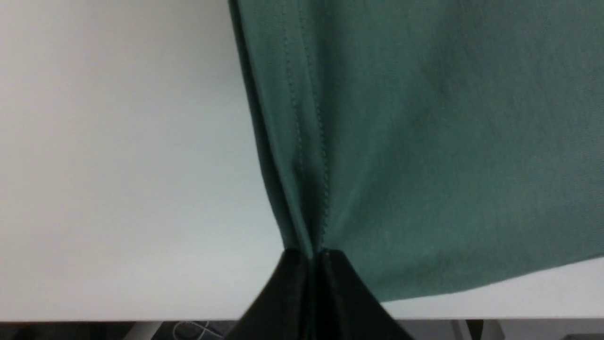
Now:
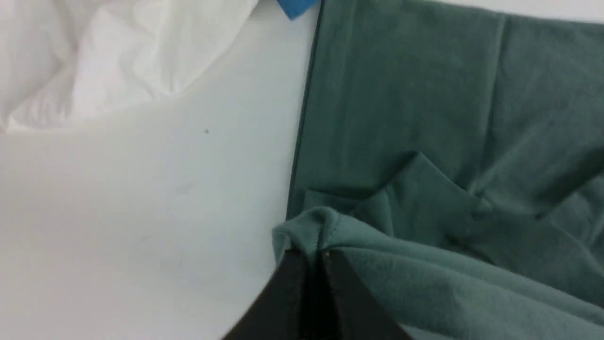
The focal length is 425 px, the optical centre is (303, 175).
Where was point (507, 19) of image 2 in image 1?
out of view
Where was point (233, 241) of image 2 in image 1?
out of view
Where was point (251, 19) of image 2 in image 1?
out of view
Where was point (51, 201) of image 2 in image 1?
out of view
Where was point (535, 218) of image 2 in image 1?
out of view
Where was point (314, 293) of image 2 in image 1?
on the gripper
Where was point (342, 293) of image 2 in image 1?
on the gripper
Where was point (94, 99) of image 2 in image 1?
out of view
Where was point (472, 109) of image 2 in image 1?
out of view
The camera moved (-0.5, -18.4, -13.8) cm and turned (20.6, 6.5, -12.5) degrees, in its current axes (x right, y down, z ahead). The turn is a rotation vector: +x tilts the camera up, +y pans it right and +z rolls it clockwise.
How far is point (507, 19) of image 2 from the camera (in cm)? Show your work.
In image 1: out of view, so can't triangulate
Depth by eye ≈ 33.0 cm
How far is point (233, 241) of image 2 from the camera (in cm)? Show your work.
In image 1: out of view, so can't triangulate
Depth by eye ≈ 34.0 cm
